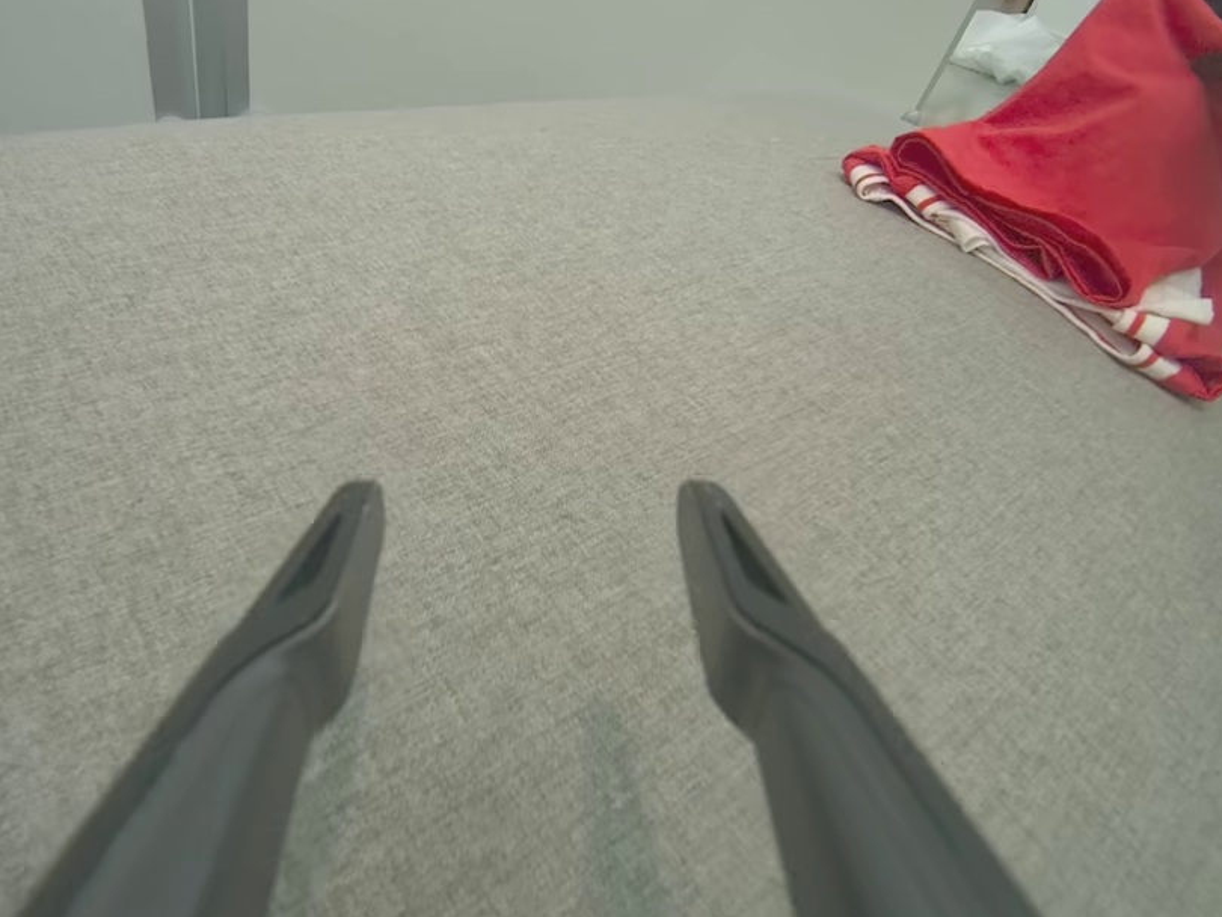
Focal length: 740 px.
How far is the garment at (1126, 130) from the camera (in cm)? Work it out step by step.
Real span ≈ 13.0 cm
Opposite edges: (1030, 286), (1206, 4)
Apparent span = sqrt((1206 - 1030)^2 + (286 - 4)^2) = 332 px
Distance = focal length * real span / apparent span = 740 * 13.0 / 332 = 29.0 cm
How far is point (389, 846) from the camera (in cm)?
11.1
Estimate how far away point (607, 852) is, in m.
0.118
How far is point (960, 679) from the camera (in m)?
0.160
